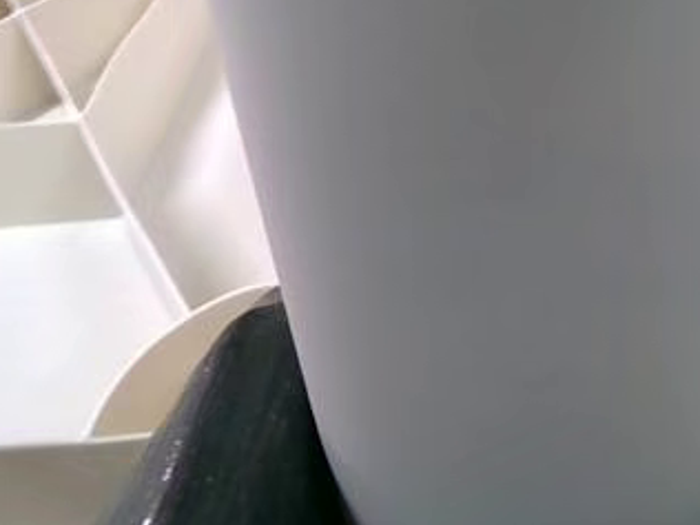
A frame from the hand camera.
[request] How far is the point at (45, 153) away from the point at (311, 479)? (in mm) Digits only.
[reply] 219
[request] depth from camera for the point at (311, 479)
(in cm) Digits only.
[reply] 6.4
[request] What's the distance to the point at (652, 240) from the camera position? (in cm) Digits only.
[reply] 5.0
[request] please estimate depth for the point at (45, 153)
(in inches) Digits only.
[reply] 10.3
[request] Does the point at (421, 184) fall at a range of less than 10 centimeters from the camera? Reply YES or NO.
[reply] YES.
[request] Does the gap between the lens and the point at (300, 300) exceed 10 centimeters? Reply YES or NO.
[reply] NO.
